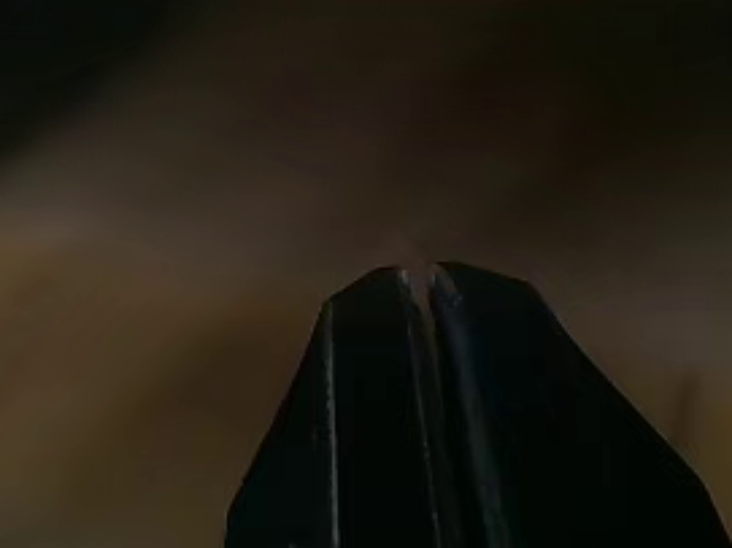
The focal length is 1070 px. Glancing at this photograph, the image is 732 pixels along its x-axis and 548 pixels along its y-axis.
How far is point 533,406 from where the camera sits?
0.071 metres

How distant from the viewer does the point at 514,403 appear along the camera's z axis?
0.071 m

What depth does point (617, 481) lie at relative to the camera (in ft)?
0.218

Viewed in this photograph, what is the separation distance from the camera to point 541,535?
2.47 inches

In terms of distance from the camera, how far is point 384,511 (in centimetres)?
6.5

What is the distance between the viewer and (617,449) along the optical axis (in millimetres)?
69

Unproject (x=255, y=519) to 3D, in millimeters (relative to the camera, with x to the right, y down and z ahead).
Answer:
(-7, 15, 66)

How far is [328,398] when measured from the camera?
0.073 m

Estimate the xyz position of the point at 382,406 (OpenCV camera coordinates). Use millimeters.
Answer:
(1, 9, 72)

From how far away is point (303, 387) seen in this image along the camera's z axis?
75 millimetres

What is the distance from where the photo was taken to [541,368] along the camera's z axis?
74 millimetres
